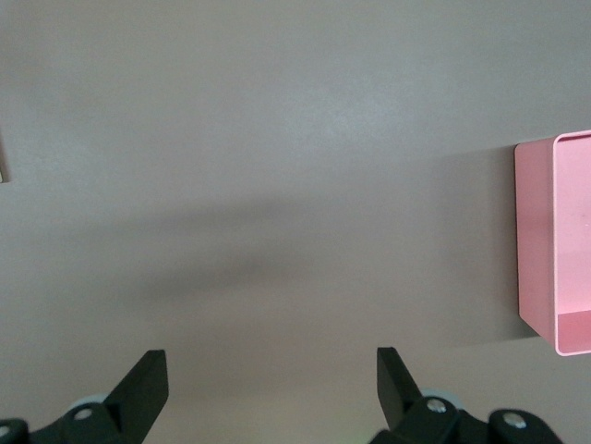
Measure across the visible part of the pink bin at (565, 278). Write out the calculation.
Actual span ≈ 30.6 cm
Edge pixels: (552, 138), (552, 345)
Span in the image = 345 − 138 = 207 px
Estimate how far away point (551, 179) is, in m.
0.489
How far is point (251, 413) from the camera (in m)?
0.641
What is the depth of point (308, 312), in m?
0.609
